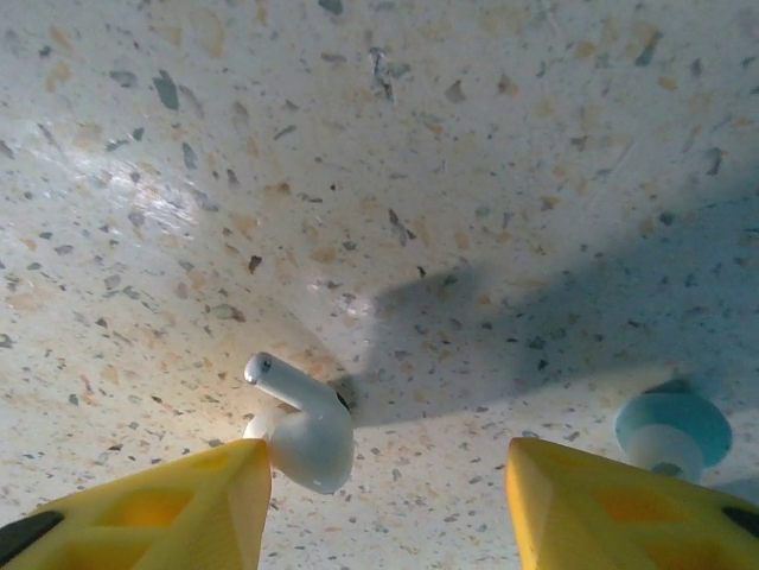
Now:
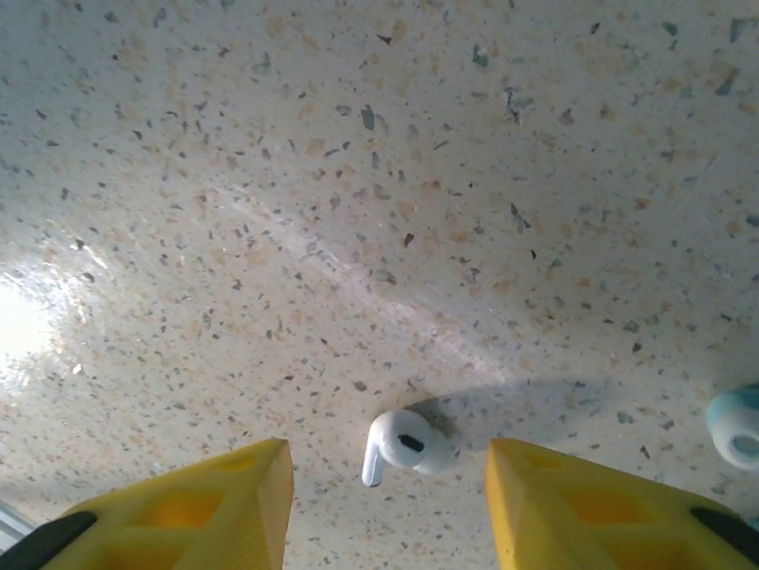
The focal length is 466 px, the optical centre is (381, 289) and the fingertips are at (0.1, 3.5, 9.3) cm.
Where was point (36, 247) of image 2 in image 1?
out of view
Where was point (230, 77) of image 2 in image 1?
out of view
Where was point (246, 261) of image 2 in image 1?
[12, 309]
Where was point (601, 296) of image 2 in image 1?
[504, 313]
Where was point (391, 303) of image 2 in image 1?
[243, 345]
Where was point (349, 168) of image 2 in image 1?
[149, 167]
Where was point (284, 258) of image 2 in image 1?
[72, 300]
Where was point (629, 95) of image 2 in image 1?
[534, 63]
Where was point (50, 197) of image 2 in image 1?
out of view
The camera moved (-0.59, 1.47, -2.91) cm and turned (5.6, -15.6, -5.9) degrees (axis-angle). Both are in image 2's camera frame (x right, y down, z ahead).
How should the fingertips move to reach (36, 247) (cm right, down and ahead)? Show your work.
Same point in image 1: out of view, so can't triangulate
Depth ≈ 14.9 cm
Right of the camera ≈ -11.2 cm
Down from the camera ≈ -1.4 cm
From the fingertips = (right, down, depth) − fingertips = (-11.2, -1.4, 14.9) − (0.1, 3.5, 9.3) = (-11.3, -4.9, 5.6) cm
Is that point where the fingertips would close? no
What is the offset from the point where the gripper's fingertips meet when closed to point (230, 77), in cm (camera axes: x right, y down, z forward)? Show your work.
Same point in image 1: out of view, so can't triangulate
Depth ≈ 10.8 cm
Right of the camera = (x − centre x) × depth ÷ focal length = (230 − 381) × 10.8 ÷ 466 = -3.5 cm
Down from the camera = (y − centre y) × depth ÷ focal length = (77 − 289) × 10.8 ÷ 466 = -4.9 cm
From the fingertips = (right, down, depth) − fingertips = (-3.5, -4.9, 10.8) − (0.1, 3.5, 9.3) = (-3.6, -8.4, 1.5) cm
Is that point where the fingertips would close? no
